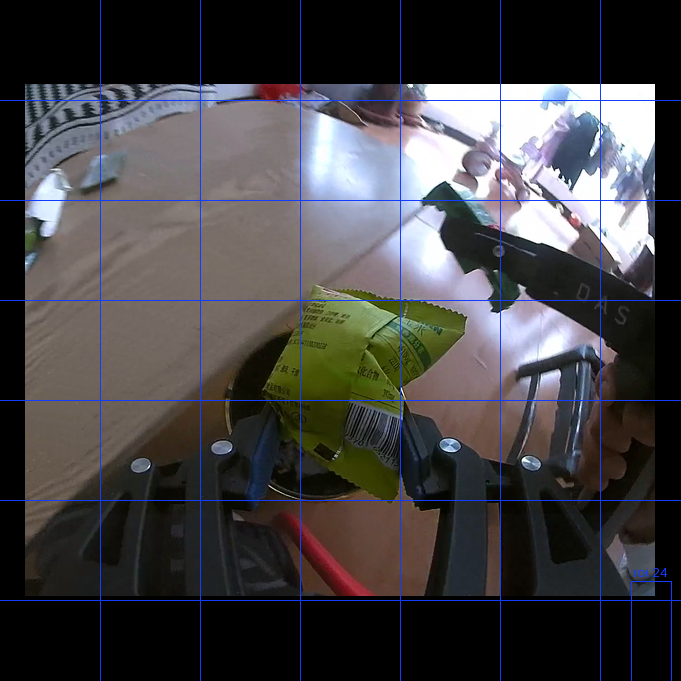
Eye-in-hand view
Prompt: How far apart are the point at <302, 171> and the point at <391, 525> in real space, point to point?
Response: Approx. 71.1 cm.

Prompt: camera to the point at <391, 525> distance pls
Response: Approx. 54.9 cm.

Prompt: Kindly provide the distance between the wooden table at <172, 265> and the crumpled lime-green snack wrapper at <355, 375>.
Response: Approx. 18.0 cm.

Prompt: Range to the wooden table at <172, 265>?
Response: Approx. 18.8 cm.

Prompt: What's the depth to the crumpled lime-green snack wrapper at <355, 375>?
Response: Approx. 9.5 cm.

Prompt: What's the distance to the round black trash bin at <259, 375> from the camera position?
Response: Approx. 40.6 cm.

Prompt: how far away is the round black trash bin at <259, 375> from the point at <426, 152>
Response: Approx. 220.4 cm.

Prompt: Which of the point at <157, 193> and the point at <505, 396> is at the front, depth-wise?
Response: The point at <157, 193>.

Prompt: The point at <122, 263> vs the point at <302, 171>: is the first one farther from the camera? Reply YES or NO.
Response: NO.

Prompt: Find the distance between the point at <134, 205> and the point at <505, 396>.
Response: Approx. 103.7 cm.

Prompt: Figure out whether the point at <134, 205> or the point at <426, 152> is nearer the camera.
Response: The point at <134, 205>.

